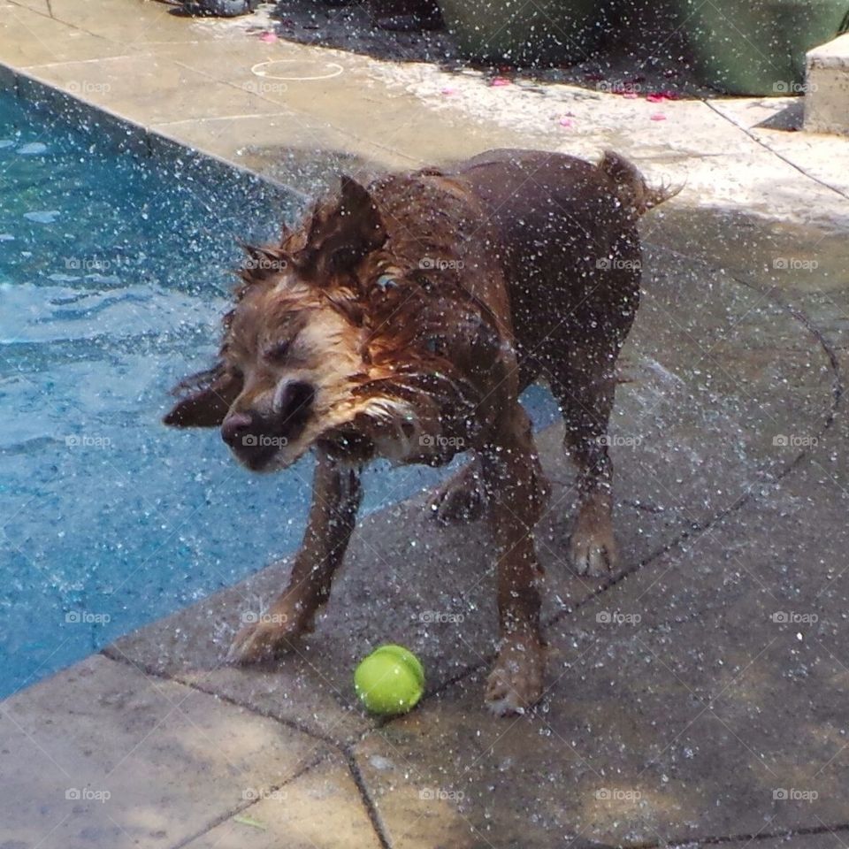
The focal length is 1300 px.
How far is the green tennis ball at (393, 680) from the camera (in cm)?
343.0
